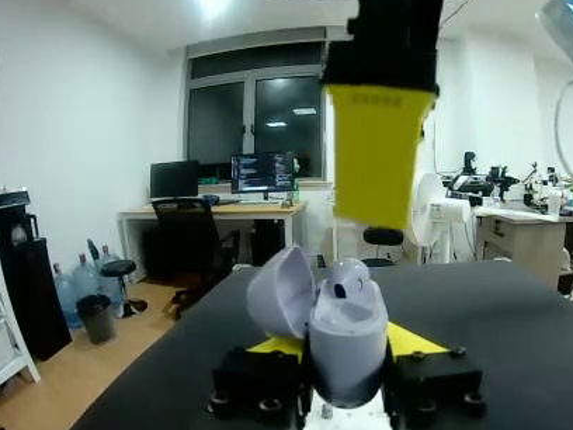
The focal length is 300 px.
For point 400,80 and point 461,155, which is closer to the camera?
point 400,80

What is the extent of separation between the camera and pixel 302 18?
2414mm

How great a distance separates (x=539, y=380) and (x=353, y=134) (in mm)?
337

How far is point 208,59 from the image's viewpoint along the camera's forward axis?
3.076 m

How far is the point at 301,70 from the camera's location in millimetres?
2854

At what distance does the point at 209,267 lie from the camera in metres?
1.825

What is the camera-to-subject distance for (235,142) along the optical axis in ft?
10.299

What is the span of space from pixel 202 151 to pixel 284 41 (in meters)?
1.494

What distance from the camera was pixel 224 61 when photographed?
3037 mm

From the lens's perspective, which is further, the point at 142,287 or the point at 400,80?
the point at 142,287

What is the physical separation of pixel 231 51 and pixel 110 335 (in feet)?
9.864

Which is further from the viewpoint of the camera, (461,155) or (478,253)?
(461,155)

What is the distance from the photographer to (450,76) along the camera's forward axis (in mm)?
2328

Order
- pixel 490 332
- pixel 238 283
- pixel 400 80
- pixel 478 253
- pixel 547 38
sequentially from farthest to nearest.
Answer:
1. pixel 547 38
2. pixel 478 253
3. pixel 238 283
4. pixel 490 332
5. pixel 400 80

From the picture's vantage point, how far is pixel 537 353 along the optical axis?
23.4cm

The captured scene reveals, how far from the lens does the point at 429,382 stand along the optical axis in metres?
0.064

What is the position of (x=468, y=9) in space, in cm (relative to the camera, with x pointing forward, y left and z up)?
(180.3, -152.1, 189.7)

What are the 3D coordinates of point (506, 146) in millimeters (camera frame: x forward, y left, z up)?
(2142, -2012, 653)

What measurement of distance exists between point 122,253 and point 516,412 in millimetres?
2853

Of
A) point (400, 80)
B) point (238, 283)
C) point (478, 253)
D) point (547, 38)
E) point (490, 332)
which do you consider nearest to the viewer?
point (400, 80)

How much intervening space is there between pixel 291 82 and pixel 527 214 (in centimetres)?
254.0

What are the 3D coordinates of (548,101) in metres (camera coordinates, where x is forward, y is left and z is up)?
(1.944, -2.578, 1.189)

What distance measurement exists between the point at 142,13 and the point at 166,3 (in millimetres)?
268
